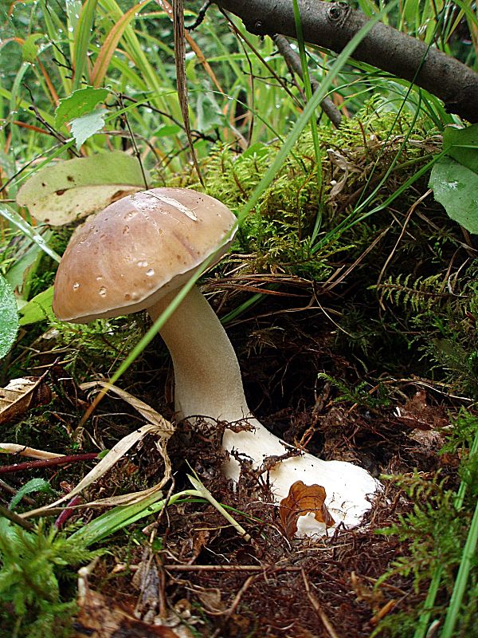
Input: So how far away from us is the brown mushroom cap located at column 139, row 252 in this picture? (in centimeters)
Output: Maybe 21.7 cm.
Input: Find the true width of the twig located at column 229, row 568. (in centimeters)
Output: Maybe 0.2 cm.
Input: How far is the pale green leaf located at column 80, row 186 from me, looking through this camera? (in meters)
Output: About 0.335 m from the camera.
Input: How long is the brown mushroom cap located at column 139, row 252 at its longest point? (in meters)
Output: I make the brown mushroom cap located at column 139, row 252 about 0.070 m.
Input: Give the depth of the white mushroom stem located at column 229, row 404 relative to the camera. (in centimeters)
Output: Estimated at 27.0 cm.
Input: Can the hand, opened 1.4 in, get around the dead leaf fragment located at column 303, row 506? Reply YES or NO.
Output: YES
